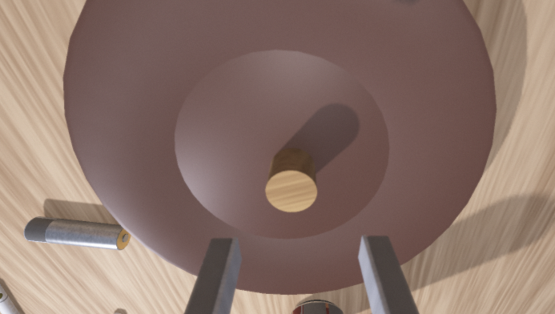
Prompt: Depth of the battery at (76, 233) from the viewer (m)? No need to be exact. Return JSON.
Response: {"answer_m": 0.19}

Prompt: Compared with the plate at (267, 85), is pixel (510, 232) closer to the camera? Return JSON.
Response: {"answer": false}

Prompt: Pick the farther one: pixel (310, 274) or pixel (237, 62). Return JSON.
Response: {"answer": "pixel (310, 274)"}

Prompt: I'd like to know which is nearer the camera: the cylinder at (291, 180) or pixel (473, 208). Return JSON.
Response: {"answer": "cylinder at (291, 180)"}

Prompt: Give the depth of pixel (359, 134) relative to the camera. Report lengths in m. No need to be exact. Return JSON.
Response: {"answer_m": 0.15}

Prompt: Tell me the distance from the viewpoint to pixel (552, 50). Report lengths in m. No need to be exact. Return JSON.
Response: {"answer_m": 0.12}

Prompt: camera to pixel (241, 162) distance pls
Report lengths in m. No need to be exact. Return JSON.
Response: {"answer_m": 0.17}

